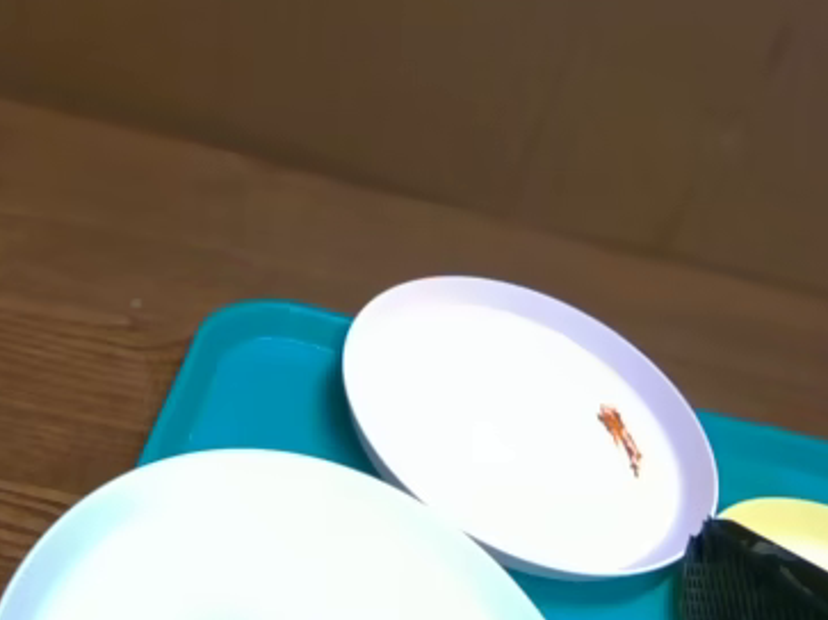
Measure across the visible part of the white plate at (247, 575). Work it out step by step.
True span ≈ 16.7 cm
Edge pixels: (17, 574), (505, 574)
Span in the image = 505 − 17 = 488 px
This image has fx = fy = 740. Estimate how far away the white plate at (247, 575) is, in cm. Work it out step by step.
Distance = focal length × true span / span in the image = 740 × 16.7 / 488 = 25.3 cm
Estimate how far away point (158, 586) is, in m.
0.243
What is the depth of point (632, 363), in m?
0.400
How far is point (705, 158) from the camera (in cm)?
58.6
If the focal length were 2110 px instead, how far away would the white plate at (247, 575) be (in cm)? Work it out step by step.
Distance = focal length × true span / span in the image = 2110 × 16.7 / 488 = 72.2 cm
